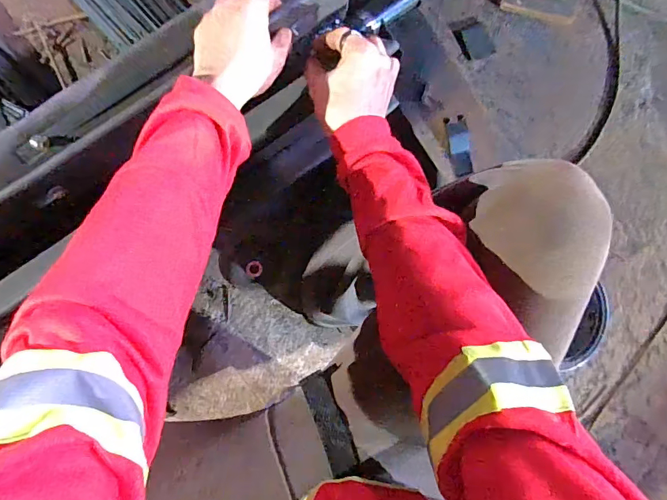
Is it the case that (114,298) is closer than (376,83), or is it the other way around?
(114,298)

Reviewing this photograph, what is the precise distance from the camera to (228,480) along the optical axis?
0.362m

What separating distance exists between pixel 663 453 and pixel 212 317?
2.943 feet

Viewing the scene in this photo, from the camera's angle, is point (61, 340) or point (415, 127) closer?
point (61, 340)

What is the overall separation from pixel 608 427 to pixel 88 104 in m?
0.995

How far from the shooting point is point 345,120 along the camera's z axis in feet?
1.253

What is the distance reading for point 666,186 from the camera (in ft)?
2.774

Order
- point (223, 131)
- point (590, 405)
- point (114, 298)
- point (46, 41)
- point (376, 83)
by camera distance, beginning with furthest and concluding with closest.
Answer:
point (590, 405)
point (46, 41)
point (376, 83)
point (223, 131)
point (114, 298)

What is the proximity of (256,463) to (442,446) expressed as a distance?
0.171m

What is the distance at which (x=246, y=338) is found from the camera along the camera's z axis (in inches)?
29.34

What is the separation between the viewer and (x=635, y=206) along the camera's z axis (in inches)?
33.00

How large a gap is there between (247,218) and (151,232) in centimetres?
46.0

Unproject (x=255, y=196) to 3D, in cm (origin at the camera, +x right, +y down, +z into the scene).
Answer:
(-13.6, -9.4, 74.2)

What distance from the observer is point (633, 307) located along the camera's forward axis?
83.1 cm

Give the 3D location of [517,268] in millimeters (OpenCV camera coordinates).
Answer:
(149, 15, 346)

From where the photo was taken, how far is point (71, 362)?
8.72 inches

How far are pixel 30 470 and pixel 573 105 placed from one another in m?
0.948

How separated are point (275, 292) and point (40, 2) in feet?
2.037

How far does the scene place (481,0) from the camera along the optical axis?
0.801 meters

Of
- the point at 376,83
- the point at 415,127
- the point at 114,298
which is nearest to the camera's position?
the point at 114,298

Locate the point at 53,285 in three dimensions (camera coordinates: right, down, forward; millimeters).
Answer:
(-167, 21, 255)

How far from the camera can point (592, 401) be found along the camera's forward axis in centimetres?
81.0

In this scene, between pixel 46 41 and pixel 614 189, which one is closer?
pixel 46 41
